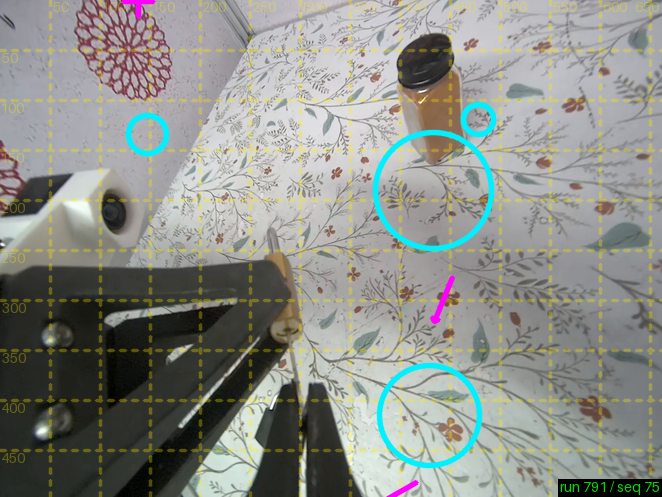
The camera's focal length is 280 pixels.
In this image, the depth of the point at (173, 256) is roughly 460 millimeters.
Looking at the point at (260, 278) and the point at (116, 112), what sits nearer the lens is the point at (260, 278).
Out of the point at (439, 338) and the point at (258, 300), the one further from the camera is the point at (439, 338).
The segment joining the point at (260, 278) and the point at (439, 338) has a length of 207 millimeters.
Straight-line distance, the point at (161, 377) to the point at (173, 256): 454 millimeters.
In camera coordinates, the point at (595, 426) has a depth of 196 millimeters.
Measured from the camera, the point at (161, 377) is 69 millimeters away.
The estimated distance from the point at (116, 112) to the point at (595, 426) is 770 millimeters.
